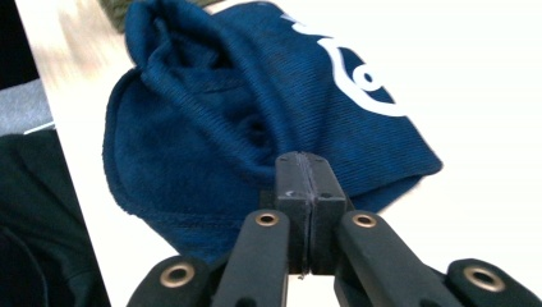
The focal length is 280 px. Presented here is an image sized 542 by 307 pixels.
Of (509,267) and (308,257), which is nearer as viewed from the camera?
(308,257)

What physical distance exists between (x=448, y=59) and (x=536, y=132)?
9.8 cm

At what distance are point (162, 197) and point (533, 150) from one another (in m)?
0.26

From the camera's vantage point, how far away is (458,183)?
0.621 feet

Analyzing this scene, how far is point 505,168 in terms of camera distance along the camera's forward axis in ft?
0.64

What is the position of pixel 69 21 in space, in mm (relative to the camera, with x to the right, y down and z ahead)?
(-252, -166, 346)

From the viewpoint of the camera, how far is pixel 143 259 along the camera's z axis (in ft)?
0.55

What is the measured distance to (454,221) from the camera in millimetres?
174

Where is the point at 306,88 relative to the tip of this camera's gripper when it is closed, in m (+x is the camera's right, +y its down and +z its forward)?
(0.013, -0.046, 0.058)

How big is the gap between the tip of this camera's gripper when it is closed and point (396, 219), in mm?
102

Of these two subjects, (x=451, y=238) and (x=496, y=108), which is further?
(x=496, y=108)

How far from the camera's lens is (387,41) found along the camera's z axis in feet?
0.94

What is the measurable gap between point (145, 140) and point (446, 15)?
1.128ft

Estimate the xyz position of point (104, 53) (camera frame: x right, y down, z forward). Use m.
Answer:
(-0.181, -0.109, 0.300)

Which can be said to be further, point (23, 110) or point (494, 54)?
point (23, 110)

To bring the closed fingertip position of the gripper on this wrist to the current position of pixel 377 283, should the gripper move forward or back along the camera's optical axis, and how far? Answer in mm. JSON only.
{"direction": "back", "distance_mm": 60}

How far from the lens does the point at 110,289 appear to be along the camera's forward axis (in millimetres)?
157

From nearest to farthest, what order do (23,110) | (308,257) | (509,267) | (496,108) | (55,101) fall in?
1. (308,257)
2. (509,267)
3. (496,108)
4. (55,101)
5. (23,110)

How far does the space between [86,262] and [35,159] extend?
13.6 cm

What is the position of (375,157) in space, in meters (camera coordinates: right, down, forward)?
(0.063, 0.003, 0.168)

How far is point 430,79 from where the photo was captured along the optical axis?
0.821 feet

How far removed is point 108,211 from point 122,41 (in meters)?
0.21

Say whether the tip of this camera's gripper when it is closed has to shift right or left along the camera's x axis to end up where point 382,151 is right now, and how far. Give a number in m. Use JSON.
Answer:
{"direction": "right", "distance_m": 0.060}

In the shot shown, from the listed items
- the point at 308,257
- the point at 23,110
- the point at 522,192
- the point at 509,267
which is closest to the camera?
the point at 308,257

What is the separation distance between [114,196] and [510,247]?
23.9 cm

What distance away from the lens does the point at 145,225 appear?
18.0 centimetres

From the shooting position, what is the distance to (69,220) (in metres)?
0.28
